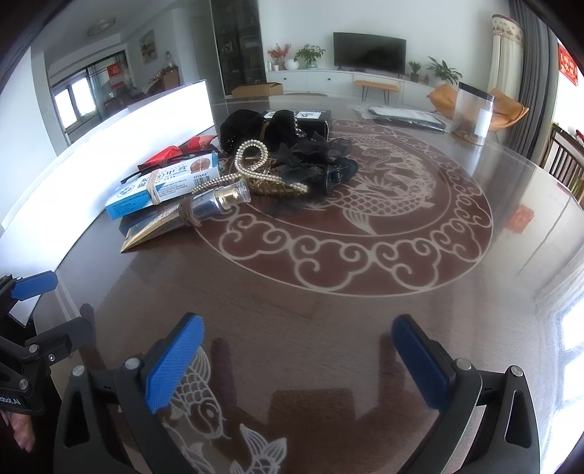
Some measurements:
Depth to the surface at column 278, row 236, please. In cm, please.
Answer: The z-distance from the camera to the surface at column 278, row 236 is 17.0 centimeters.
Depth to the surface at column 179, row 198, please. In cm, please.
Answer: The z-distance from the camera to the surface at column 179, row 198 is 22.0 centimeters.
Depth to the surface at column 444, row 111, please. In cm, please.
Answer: The z-distance from the camera to the surface at column 444, row 111 is 130.7 centimeters.
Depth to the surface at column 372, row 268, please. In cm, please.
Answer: The z-distance from the camera to the surface at column 372, row 268 is 14.6 centimeters.
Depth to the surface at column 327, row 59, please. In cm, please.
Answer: The z-distance from the camera to the surface at column 327, row 59 is 206.9 centimeters.
